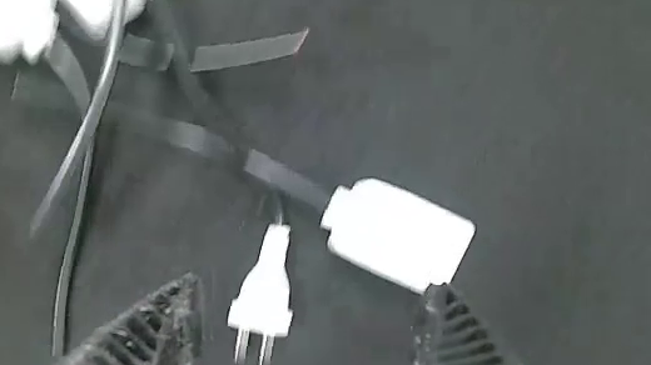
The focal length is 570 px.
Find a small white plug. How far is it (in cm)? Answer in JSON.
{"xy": [262, 294], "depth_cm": 23.5}
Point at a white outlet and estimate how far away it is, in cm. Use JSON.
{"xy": [397, 233], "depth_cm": 23.2}
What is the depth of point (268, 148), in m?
0.233
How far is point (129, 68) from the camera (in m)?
0.223
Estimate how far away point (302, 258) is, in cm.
23.8
